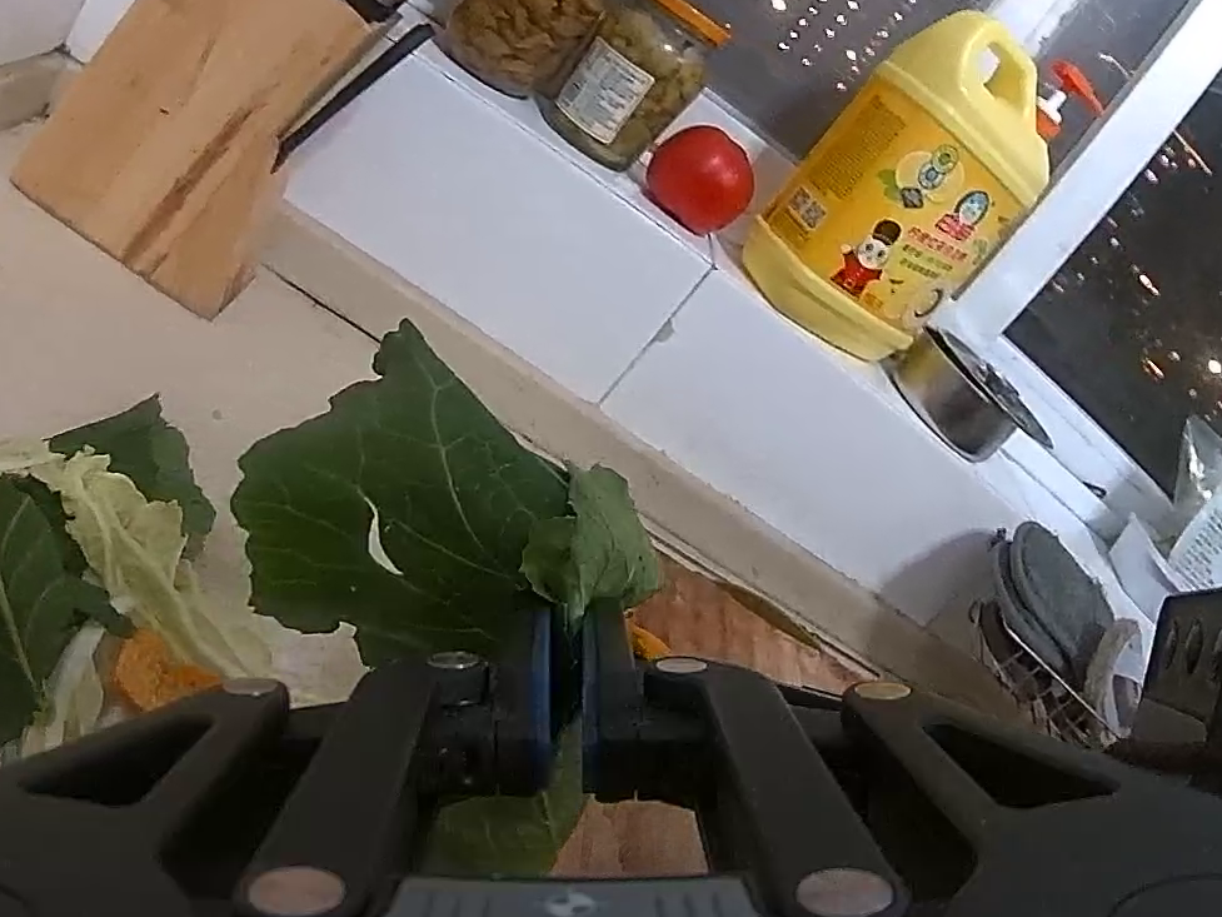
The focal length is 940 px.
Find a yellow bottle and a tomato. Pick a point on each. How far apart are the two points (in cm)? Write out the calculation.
Yellow bottle: at (932, 165), depth ≈ 51.4 cm
Tomato: at (702, 177), depth ≈ 56.4 cm
Difference across the image ≈ 13.3 cm
Depth difference = 56.4 - 51.4 = 5.0 cm
Distance = √(difference across the image² + depth difference²) = √(13.3² + 5.0²) = 14.2 cm
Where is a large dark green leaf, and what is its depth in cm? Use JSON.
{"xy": [410, 471], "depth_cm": 15.9}
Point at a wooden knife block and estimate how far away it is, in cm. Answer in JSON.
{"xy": [154, 154], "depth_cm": 45.1}
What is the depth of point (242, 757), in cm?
7.8
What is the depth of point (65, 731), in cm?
25.5
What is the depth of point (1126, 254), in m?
0.68
